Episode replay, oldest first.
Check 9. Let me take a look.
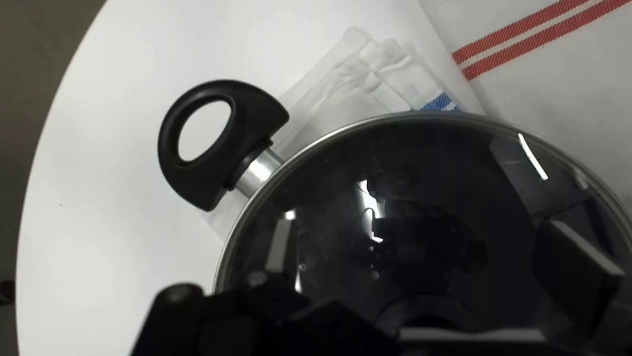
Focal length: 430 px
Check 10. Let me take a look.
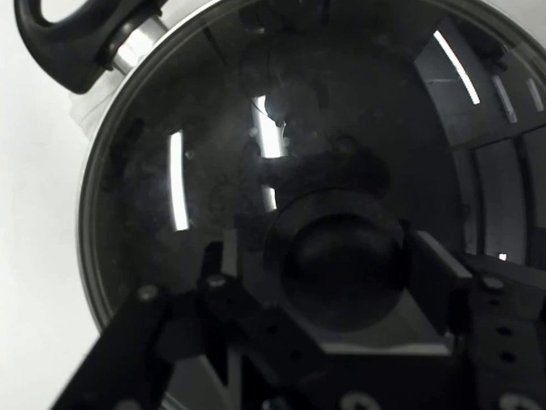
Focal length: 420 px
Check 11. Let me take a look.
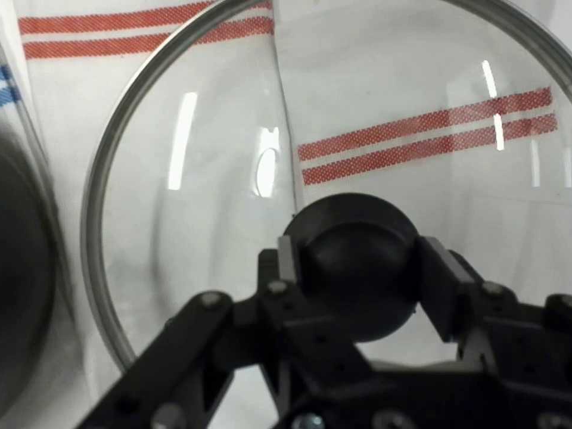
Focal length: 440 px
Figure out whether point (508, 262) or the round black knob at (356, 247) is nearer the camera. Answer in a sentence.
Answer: Of the round black knob at (356, 247) and point (508, 262), the shallower in depth is the round black knob at (356, 247).
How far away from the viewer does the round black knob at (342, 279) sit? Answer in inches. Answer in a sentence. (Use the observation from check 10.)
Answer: The distance from the camera to the round black knob at (342, 279) comes out to 6.2 inches.
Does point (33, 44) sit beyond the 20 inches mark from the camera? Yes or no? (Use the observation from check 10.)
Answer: No
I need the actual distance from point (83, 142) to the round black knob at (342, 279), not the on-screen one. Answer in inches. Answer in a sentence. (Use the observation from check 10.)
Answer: The distance separating point (83, 142) and the round black knob at (342, 279) is roughly 9.4 inches.
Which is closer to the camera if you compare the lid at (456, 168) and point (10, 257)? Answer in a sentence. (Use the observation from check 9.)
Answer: Between the lid at (456, 168) and point (10, 257), the lens is nearest to the lid at (456, 168).
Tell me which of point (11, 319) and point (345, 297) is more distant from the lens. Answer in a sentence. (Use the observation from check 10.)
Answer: When point (11, 319) and point (345, 297) are compared by camera distance, the farther is point (11, 319).
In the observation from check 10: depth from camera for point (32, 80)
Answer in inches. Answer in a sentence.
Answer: The distance between the lens and point (32, 80) is 11.9 inches.
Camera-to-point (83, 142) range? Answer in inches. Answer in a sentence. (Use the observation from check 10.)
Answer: The distance from the camera to point (83, 142) comes out to 12.2 inches.
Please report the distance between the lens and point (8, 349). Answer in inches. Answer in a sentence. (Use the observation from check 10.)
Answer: Measured from the camera, point (8, 349) is 13.3 inches away.
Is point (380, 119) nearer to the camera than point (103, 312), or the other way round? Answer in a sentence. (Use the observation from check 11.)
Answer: When point (103, 312) and point (380, 119) are compared by distance to the camera, the closer is point (103, 312).
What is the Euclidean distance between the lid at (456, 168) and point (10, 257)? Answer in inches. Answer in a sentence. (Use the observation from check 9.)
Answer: As the crow flies, the lid at (456, 168) to point (10, 257) is 62.3 inches.
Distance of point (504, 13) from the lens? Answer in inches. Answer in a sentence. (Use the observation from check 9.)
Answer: From where the picture was taken, point (504, 13) is about 12.7 inches away.
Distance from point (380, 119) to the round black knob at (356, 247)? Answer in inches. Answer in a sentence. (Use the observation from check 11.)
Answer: The direct distance between the round black knob at (356, 247) and point (380, 119) works out to 5.0 inches.
